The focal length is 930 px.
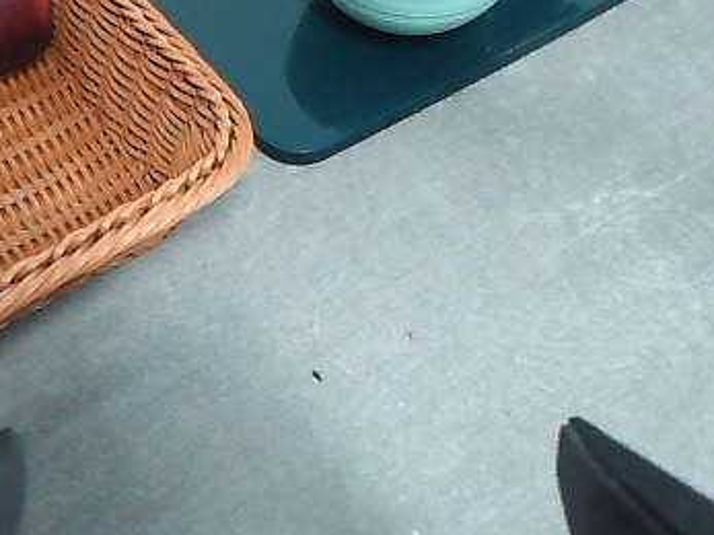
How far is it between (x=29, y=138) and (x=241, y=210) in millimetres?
103

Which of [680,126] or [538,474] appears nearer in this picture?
[538,474]

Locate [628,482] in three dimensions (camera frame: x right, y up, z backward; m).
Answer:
(0.029, -0.023, -0.105)

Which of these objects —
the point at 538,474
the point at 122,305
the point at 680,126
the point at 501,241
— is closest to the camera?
the point at 538,474

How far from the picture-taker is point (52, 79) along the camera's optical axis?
43.5 centimetres

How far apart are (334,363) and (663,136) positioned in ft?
0.66

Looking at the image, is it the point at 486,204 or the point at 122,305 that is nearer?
the point at 122,305

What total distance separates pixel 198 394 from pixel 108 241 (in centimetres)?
7.5

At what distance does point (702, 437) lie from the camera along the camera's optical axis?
0.38 m

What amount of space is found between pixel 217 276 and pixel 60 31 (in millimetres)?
145

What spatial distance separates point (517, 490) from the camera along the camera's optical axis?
1.177 feet

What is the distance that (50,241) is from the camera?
389 mm

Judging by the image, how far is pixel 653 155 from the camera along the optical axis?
44.9 centimetres

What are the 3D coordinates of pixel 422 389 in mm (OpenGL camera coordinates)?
(26, -49, -377)

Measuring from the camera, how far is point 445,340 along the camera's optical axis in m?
0.39

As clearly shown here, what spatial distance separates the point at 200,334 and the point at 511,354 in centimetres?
12.7

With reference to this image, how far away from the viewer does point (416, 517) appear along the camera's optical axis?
35.0 cm

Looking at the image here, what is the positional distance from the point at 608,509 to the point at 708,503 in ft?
0.04

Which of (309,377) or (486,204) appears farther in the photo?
(486,204)

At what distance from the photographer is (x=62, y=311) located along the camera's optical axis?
1.255ft

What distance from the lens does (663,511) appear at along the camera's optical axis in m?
0.10

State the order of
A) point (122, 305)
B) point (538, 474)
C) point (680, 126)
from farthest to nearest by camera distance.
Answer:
point (680, 126)
point (122, 305)
point (538, 474)

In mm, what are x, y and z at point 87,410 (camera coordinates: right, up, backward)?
(-105, -56, -362)
